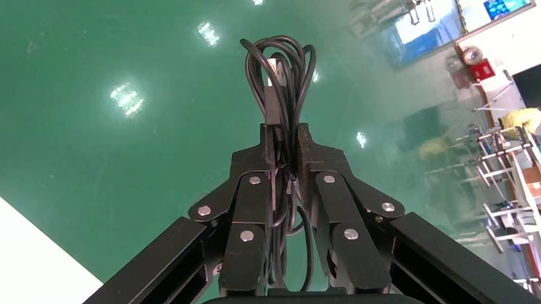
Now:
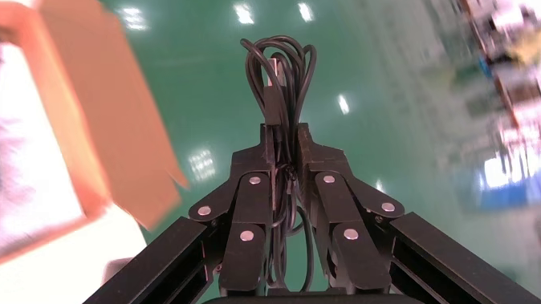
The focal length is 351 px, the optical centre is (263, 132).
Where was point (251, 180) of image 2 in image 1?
on the gripper
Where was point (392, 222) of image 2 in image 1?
on the gripper
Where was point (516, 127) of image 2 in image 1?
out of view
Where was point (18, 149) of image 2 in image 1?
out of view
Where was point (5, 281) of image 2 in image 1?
out of view
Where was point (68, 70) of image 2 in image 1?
out of view
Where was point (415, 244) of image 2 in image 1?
on the gripper
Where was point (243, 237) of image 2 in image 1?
on the gripper
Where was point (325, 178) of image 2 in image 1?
on the gripper
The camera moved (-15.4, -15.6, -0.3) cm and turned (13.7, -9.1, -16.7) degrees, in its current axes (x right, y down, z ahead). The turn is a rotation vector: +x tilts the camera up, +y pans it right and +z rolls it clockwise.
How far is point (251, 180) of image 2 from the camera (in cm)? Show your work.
Same point in image 1: it moves with the camera, so can't triangulate
Depth ≈ 11.6 cm
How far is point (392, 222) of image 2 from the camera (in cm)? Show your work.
Same point in image 1: it moves with the camera, so can't triangulate
Depth ≈ 9.5 cm
